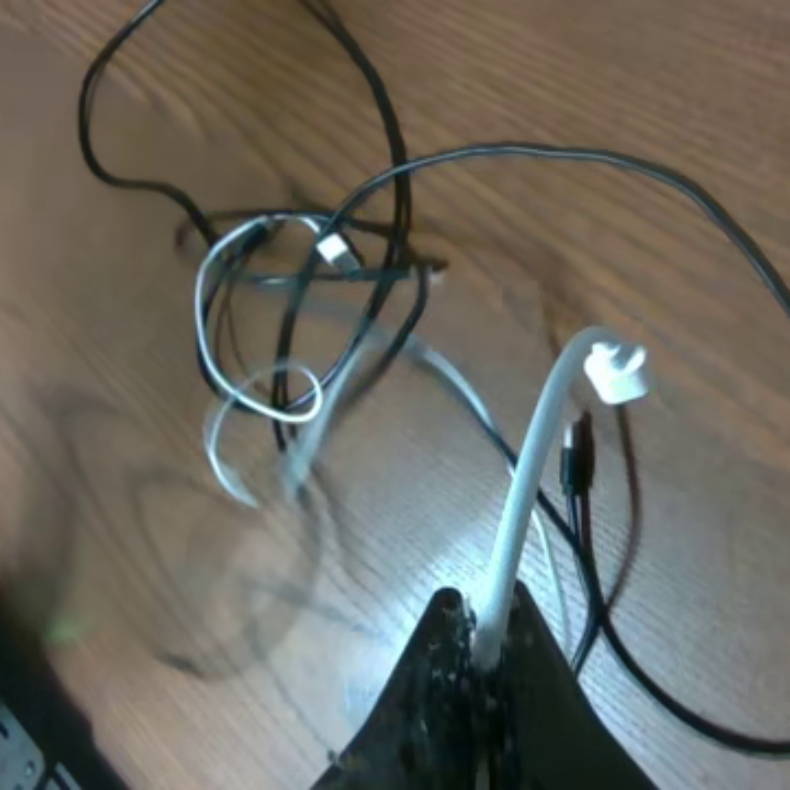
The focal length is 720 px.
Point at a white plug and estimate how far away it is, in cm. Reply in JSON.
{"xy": [615, 363], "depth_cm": 33.7}
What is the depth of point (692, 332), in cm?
32.6
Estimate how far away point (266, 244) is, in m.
0.434
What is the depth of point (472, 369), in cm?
37.1
